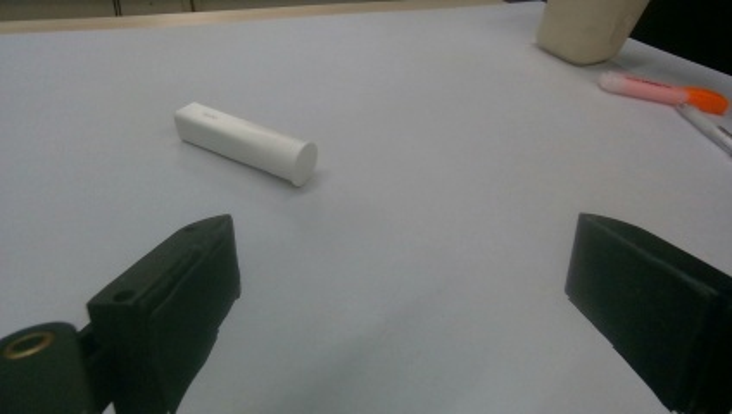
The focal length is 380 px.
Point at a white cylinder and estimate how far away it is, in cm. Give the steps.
Position in the image: (246, 142)
Edge pixels: (174, 118), (314, 168)
Apparent span = sqrt((314 - 174)**2 + (168 - 118)**2) = 149 px
True span ~ 9.0 cm
Distance from the camera = focal length * true span / apparent span = 380 * 9.0 / 149 = 23.0 cm
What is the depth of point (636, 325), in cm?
7.1
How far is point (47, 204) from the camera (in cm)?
18.5
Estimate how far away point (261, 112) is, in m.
0.269
